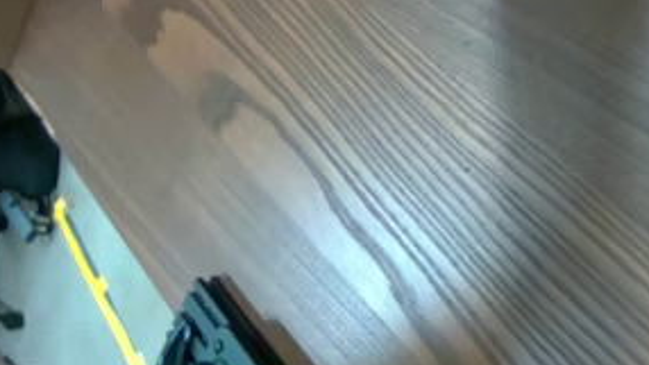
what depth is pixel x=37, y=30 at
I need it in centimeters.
Its depth is about 77.6 cm.
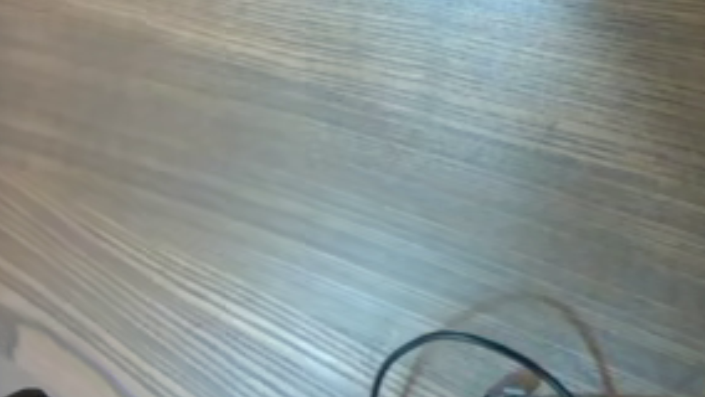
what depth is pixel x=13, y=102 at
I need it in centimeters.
Its depth is about 56.7 cm.
